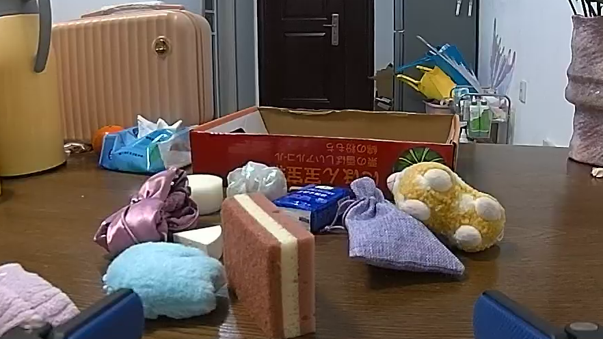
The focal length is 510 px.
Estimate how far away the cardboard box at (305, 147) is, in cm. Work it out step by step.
Actual span ~ 32.3 cm
Endpoints: (191, 143), (455, 154)
Span in the image = sqrt((455 - 191)**2 + (154 - 143)**2) = 264 px
Depth = focal length * actual span / span in the image = 510 * 32.3 / 264 = 62.4 cm
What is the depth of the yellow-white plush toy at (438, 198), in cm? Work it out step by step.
Actual span ~ 11.0 cm
Endpoints: (398, 171), (500, 239)
Span in the image = sqrt((500 - 398)**2 + (239 - 171)**2) = 123 px
Depth = focal length * actual span / span in the image = 510 * 11.0 / 123 = 45.6 cm
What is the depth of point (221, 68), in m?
4.320
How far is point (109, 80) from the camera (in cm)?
82.5
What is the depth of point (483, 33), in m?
2.911
